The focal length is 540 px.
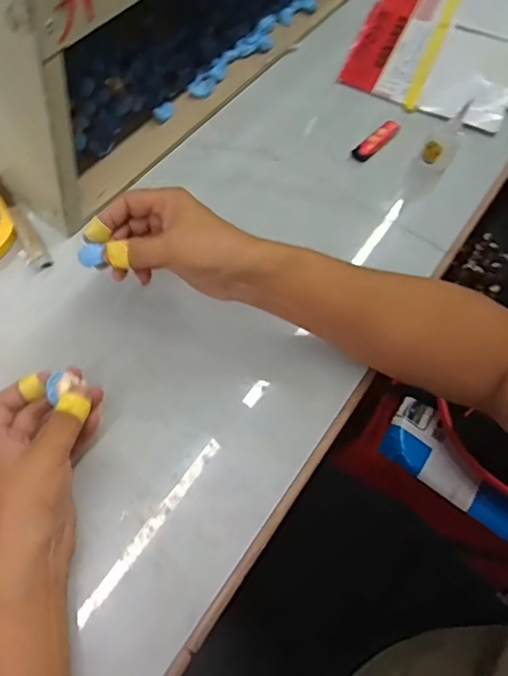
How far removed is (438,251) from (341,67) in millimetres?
289

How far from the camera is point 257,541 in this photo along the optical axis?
0.462m

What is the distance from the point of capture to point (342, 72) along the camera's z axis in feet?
2.331

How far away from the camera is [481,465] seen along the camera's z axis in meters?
0.793

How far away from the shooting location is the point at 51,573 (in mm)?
351

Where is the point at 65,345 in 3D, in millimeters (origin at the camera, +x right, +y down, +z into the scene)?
(-177, 5, 483)

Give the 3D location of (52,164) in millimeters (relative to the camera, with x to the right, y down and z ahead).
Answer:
(-179, -155, 446)

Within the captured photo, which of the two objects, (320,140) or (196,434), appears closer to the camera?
(196,434)

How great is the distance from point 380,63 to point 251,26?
0.178m

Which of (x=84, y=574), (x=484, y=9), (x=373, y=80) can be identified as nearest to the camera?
(x=84, y=574)

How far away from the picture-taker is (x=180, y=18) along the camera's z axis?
68.1 centimetres

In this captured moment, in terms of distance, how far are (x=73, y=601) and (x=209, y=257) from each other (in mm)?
267

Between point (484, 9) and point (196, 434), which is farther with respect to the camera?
point (484, 9)

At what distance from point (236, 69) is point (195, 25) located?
98 mm

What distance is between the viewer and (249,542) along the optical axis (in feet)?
1.506

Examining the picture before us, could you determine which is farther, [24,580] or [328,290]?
[328,290]

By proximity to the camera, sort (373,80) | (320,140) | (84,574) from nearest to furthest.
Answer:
(84,574), (320,140), (373,80)

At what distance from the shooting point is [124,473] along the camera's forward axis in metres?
0.449

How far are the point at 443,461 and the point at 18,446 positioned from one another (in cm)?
61.1

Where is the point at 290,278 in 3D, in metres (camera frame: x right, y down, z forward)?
(0.024, -0.049, 0.436)

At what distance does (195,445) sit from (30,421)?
0.139 metres

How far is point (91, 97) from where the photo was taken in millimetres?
579

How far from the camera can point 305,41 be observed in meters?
0.728
